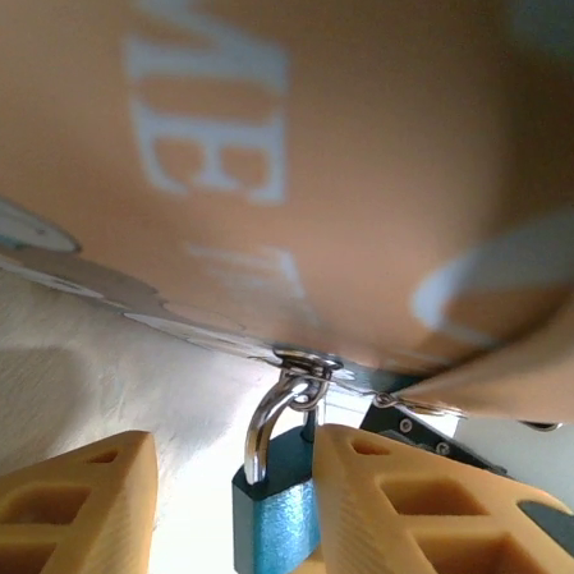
[INFO] Wrist image vertical direction from the gripper's centerline for the little blue padlock at (276, 527): down
[INFO] measured fingertip distance to the tin at (334, 156) (meters): 0.07
[INFO] sideways offset of the little blue padlock at (276, 527) from fingertips (meters; positive means right): 0.01
